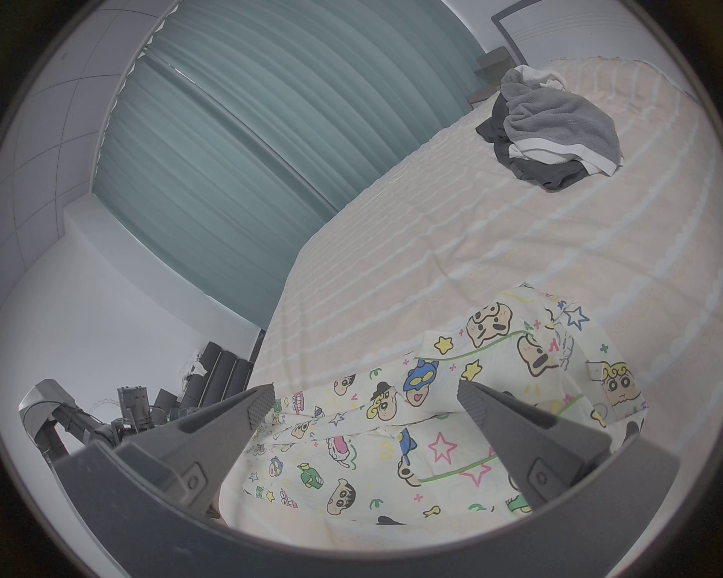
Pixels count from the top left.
If I'm looking through this camera, how far away is pixel column 295, row 289, in inches? Answer in a sentence. -> In this image, the depth of pixel column 295, row 289 is roughly 33.1 in.
Guess how far pixel column 335, row 244 is from the lens. [inches] Answer in a sentence. -> The depth of pixel column 335, row 244 is 32.3 in.
If you measured from the camera, would pixel column 296, row 169 or pixel column 518, row 282 be closer? Answer in a sentence. -> Looking at pixel column 296, row 169 and pixel column 518, row 282, what sits nearer the lens is pixel column 518, row 282.
Need the closer of pixel column 318, row 441 and pixel column 281, row 285 to the camera. Answer in a sentence. -> Between pixel column 281, row 285 and pixel column 318, row 441, the nearer to the camera turns out to be pixel column 318, row 441.
Estimate depth: pixel column 204, row 181. [inches] Answer in a sentence. -> From where the picture was taken, pixel column 204, row 181 is about 45.8 in away.
